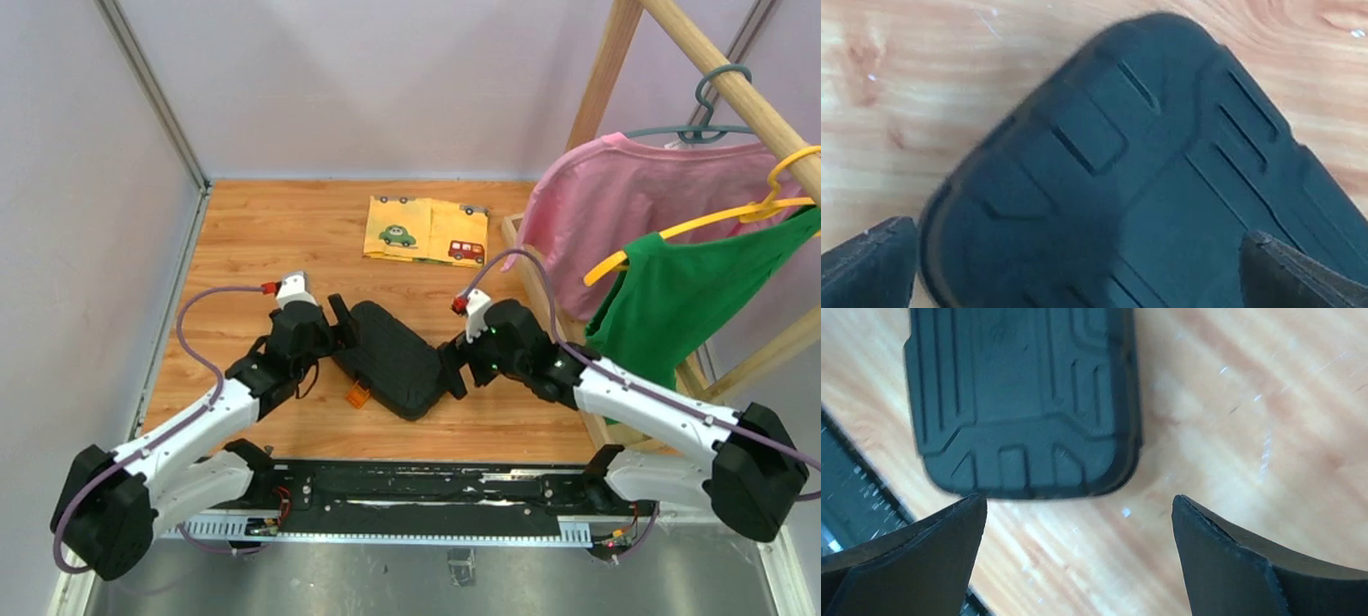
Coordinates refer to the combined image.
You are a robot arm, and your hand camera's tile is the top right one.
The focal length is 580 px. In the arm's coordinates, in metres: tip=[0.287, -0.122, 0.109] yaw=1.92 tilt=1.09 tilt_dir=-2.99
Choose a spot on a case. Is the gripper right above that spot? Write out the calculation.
Case: pixel (1174, 252)
Going straight down, the gripper lands at: (1040, 244)
Offset right in the picture ≈ 0.047 m
Offset up in the picture ≈ -0.001 m
Picture right, in the arm's axes = (cos(yaw), sin(yaw)) = (cos(1.92), sin(1.92)) = (-0.342, 0.940)
Picture up, in the arm's axes = (-sin(yaw), cos(yaw)) = (-0.940, -0.342)
Move = offset right × picture right + offset up × picture up = 0.047 × (-0.342, 0.940) + (-0.001) × (-0.940, -0.342) = (-0.015, 0.045) m
Target = tip + move = (0.287, -0.122) + (-0.015, 0.045) = (0.272, -0.077) m
Length of the move = √((-0.015)² + 0.045²) = 0.047 m
Lined up (within 0.02 m)? 0.047 ≥ 0.02, so no
